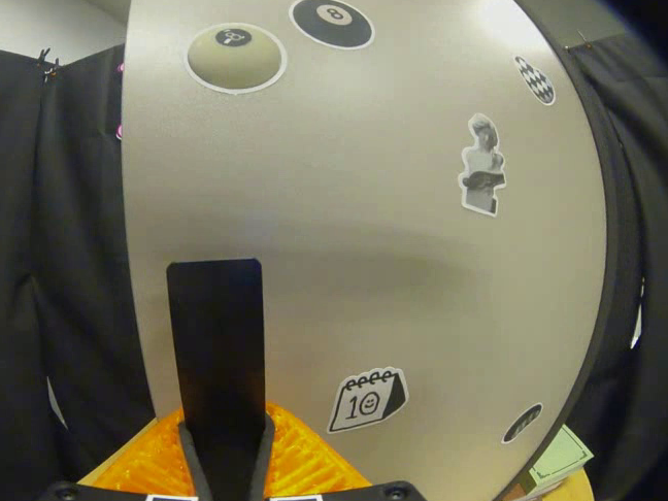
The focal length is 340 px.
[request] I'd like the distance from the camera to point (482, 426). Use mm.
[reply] 190 millimetres
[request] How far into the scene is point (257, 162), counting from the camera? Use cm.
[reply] 13.0 centimetres
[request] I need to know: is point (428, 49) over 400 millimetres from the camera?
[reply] no
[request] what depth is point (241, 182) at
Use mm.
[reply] 128 millimetres
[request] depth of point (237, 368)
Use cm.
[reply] 10.3 centimetres
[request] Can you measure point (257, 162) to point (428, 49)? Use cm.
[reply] 14.4 centimetres
